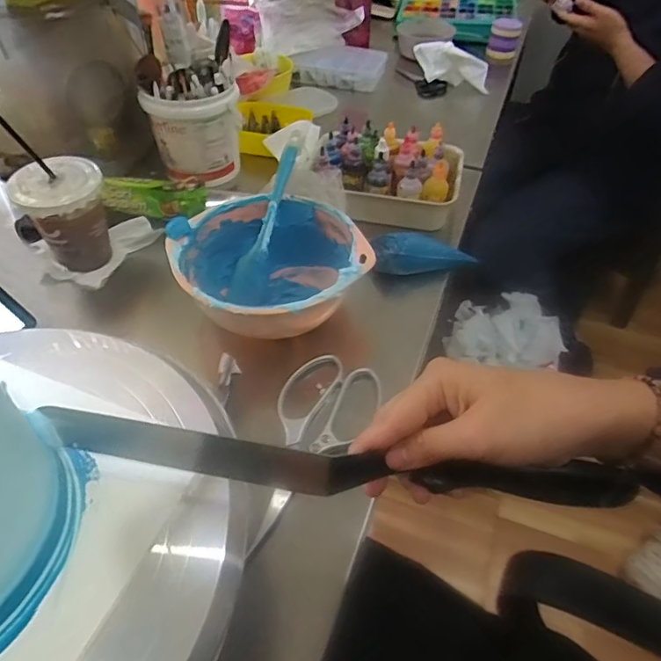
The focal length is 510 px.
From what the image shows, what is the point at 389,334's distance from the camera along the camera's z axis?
24.11 inches

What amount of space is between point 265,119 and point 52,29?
307 millimetres

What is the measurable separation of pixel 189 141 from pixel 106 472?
1.661 feet

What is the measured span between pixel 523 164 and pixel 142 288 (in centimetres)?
117.5

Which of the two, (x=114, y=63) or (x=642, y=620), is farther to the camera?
(x=114, y=63)

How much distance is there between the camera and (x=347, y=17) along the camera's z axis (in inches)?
38.52

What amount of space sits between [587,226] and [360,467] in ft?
4.58

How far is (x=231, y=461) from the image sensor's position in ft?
0.84

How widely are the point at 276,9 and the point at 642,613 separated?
3.369 feet

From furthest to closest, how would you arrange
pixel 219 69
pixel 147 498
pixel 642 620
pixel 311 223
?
pixel 219 69, pixel 311 223, pixel 642 620, pixel 147 498

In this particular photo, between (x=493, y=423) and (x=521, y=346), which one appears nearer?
(x=493, y=423)

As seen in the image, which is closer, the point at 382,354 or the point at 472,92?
the point at 382,354

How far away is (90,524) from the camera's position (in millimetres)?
258

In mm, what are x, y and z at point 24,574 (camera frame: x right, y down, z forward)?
(-142, 113, 237)

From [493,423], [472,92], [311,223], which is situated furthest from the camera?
[472,92]

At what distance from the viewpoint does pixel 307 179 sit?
610 mm

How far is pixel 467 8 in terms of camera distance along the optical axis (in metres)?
1.20

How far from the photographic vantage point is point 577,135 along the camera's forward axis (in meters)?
1.28

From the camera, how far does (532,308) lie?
1.11 meters

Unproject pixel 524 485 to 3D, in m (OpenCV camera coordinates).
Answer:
(0.105, 0.084, 0.277)

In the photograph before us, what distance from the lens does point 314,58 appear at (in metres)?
1.03

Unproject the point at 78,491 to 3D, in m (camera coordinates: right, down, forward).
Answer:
(-0.132, 0.085, 0.268)

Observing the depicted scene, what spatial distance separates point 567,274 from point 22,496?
165.5cm
